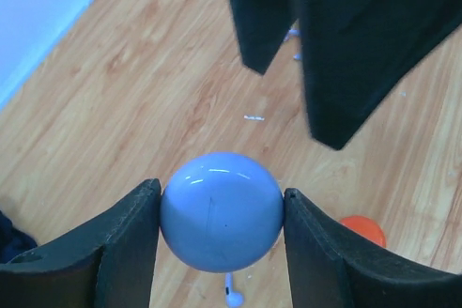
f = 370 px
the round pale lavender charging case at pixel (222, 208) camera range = 13.2cm.
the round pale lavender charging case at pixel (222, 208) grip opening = 4.5cm.
